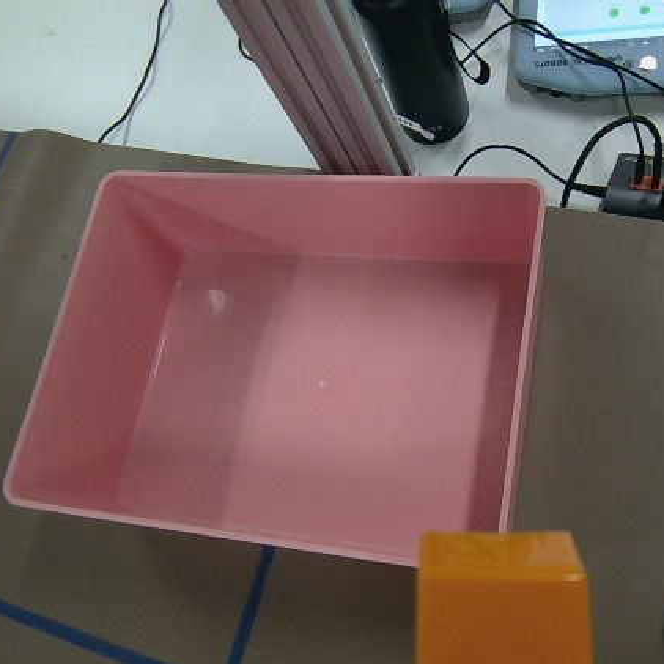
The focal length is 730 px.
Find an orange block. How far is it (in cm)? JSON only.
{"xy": [504, 649], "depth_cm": 13.7}
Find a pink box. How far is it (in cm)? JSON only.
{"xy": [287, 361], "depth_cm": 55.9}
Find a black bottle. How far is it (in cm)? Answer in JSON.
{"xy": [406, 30], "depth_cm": 57.7}
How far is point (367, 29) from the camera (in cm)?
58.7
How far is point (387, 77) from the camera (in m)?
0.64
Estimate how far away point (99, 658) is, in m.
0.52
